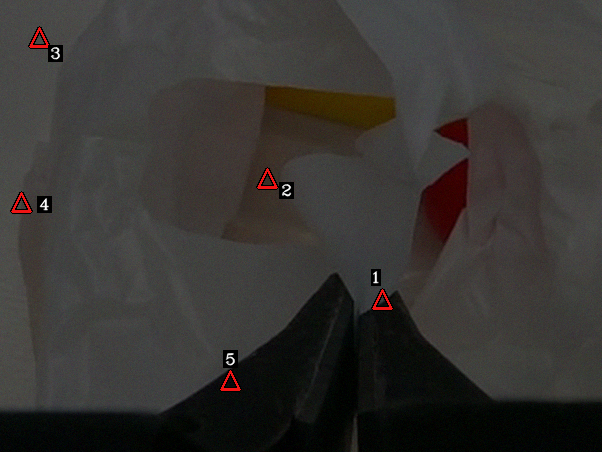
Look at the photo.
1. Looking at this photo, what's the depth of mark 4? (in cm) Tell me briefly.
The estimated depth of mark 4 from the camera is 37.6 cm.
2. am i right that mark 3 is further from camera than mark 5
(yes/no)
yes
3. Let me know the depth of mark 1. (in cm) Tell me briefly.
The z-distance from the camera to mark 1 is 12.5 cm.
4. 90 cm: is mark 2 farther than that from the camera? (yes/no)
no
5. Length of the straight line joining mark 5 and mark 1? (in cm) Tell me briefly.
The distance separating mark 5 and mark 1 is roughly 4.0 cm.
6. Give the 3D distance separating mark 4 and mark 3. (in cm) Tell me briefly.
In the real scene, mark 4 and mark 3 are separated by 9.1 cm, point to point.
